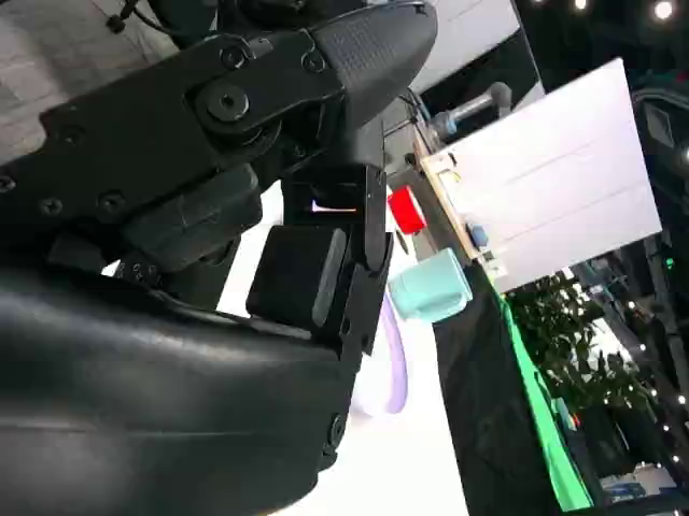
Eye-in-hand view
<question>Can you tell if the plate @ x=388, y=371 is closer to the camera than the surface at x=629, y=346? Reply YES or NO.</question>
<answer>YES</answer>
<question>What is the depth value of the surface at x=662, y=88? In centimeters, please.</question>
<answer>316.4 cm</answer>
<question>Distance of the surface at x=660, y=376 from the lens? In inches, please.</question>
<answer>168.7 in</answer>
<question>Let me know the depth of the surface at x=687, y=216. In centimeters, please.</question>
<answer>385.8 cm</answer>
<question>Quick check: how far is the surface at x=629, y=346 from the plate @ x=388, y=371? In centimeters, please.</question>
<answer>502.3 cm</answer>
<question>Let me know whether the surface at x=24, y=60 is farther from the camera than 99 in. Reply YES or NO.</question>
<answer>NO</answer>
